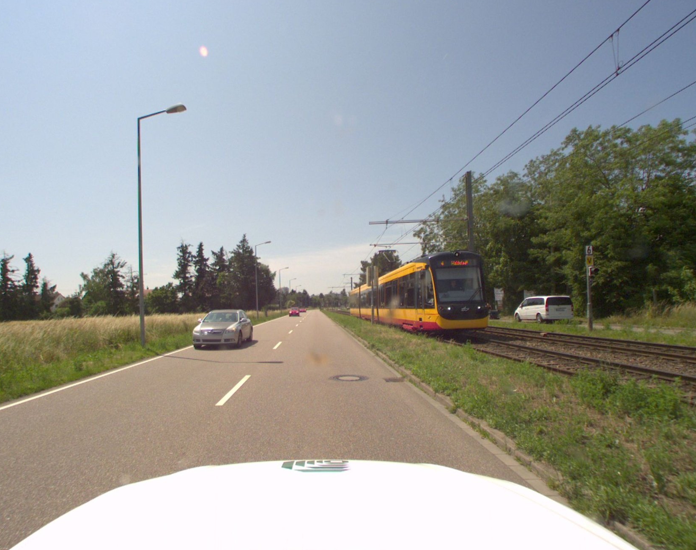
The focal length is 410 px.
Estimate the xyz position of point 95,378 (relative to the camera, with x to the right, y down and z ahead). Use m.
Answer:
(-5.88, 2.36, 8.85)

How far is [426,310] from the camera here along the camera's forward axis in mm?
17127

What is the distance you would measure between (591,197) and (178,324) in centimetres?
2688

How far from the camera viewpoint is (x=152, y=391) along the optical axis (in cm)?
738

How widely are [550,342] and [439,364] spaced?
8.33 meters

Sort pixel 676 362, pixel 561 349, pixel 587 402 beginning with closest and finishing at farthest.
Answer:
pixel 587 402
pixel 676 362
pixel 561 349

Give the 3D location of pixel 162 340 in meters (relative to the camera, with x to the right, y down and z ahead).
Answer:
(-7.75, 2.71, 16.17)

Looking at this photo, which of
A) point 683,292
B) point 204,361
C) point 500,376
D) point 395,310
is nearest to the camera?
point 500,376

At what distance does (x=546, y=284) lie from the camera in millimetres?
34848

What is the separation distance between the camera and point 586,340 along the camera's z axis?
50.7ft

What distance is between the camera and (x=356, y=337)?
19.8 metres

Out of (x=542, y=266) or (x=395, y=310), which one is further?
(x=542, y=266)

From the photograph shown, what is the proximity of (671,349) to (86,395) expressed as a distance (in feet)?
47.9

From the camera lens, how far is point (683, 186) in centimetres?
2869

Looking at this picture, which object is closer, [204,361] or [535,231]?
[204,361]

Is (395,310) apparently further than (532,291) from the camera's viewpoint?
No

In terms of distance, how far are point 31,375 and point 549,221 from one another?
32.9m

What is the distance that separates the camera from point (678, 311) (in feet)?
73.9

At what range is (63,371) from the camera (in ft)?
29.2

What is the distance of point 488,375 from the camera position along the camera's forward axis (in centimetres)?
708

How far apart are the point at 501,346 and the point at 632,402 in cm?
1007

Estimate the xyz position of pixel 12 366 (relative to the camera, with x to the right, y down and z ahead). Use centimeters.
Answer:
(-766, 205, 851)

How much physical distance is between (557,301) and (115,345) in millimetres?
26535
